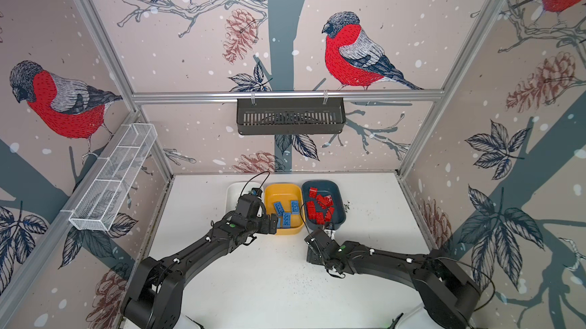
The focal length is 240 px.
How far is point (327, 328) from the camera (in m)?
0.798
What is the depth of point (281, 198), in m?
1.105
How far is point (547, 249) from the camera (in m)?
0.591
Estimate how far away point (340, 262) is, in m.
0.644
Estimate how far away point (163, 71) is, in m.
0.901
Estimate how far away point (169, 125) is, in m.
1.066
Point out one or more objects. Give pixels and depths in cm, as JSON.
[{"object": "black wire shelf basket", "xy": [272, 116], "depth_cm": 108.1}, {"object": "white wire mesh basket", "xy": [97, 210], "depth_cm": 70.7}]
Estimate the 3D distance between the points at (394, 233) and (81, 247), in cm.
110.8
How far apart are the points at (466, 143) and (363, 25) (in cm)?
52.8
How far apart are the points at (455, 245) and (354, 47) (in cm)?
80.6
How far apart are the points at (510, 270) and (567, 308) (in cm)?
14.0
